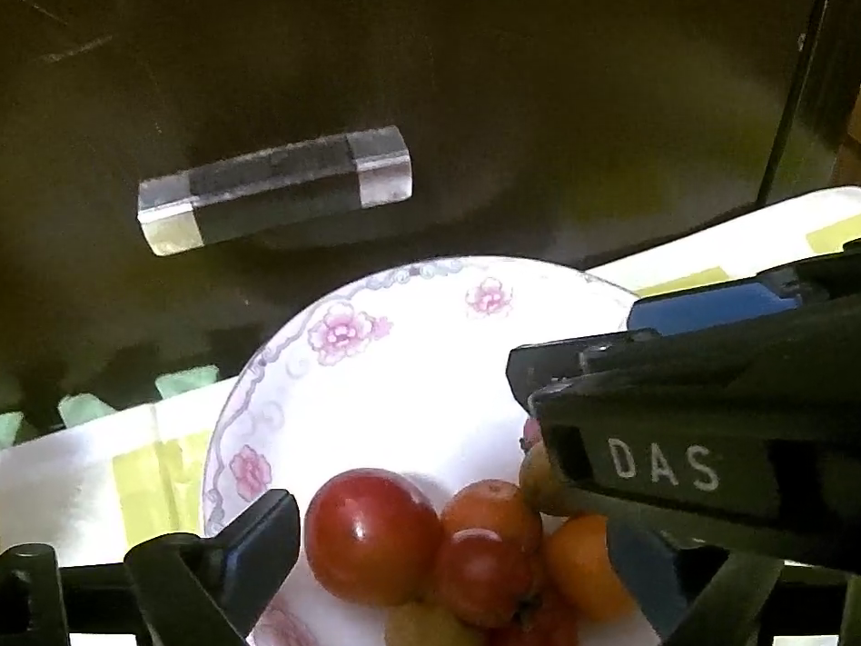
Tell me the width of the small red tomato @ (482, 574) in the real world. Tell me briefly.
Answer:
2.7 centimetres or so.
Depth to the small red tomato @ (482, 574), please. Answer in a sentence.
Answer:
I'd say 17.1 centimetres.
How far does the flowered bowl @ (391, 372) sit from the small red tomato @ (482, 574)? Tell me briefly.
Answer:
~10.9 centimetres
